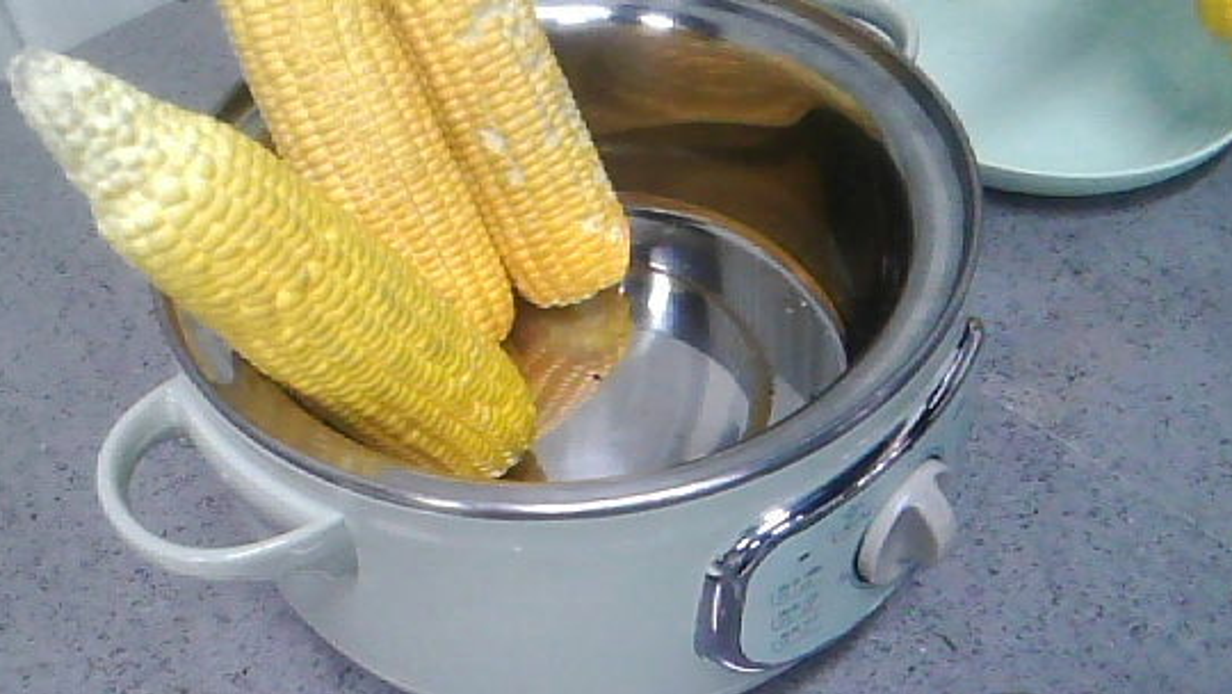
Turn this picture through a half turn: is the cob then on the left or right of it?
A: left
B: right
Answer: B
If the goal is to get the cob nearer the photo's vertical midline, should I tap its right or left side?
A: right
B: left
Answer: B
